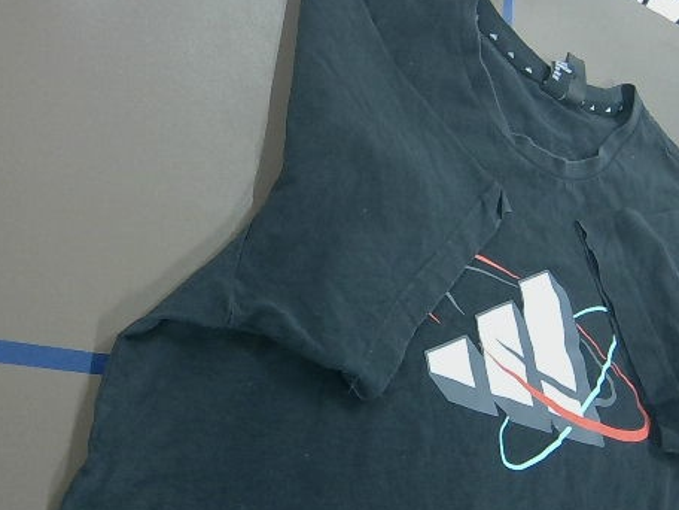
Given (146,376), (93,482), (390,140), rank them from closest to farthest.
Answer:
1. (93,482)
2. (146,376)
3. (390,140)

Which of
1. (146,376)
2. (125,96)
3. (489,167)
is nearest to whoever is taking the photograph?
(146,376)

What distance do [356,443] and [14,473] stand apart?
7.04 inches

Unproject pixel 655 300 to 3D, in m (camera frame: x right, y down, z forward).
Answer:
(0.242, 0.035, 0.546)

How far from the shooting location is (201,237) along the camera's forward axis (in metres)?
0.367

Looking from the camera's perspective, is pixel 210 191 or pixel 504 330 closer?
pixel 210 191

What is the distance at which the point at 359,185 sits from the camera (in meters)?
0.429

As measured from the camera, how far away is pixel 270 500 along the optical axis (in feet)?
1.166

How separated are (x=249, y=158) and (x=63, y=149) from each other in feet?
0.342

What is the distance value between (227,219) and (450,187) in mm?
171

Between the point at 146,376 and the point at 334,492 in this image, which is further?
the point at 334,492

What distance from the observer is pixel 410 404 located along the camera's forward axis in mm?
418

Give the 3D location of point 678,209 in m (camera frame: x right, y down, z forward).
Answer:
(0.299, -0.040, 0.627)

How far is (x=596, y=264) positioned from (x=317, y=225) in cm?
25.3

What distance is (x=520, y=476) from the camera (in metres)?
0.455

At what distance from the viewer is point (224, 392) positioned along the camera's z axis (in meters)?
0.353

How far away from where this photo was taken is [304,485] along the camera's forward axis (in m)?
0.368

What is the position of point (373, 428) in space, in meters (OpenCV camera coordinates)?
(0.019, 0.099, 0.399)

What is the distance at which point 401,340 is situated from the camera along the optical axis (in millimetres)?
417

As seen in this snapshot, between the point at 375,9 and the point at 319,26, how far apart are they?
0.063 metres

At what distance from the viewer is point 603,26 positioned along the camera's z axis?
24.90 inches

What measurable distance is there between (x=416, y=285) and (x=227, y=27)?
195 millimetres

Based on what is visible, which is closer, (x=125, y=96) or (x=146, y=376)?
(x=146, y=376)
